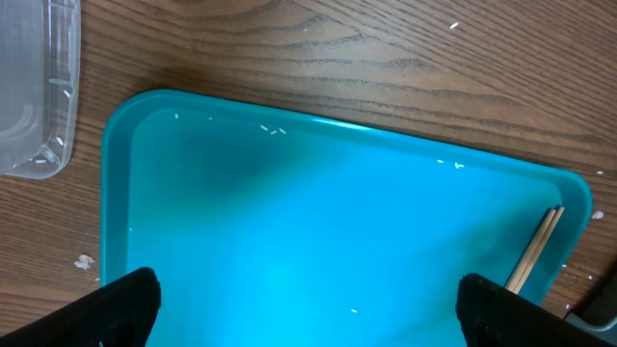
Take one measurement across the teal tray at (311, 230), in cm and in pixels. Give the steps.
Physical size ≈ 41.8 cm
Opposite edges: (101, 218), (588, 218)
Size in pixels = 588 − 101 = 487 px
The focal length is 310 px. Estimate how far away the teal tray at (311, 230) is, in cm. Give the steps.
Depth = focal length × physical size / size in pixels = 310 × 41.8 / 487 = 26.6 cm
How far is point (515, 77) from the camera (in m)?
0.245
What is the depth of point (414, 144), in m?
0.251
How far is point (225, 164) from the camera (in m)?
0.245
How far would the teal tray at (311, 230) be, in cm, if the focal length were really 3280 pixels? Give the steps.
Depth = focal length × physical size / size in pixels = 3280 × 41.8 / 487 = 281.5 cm
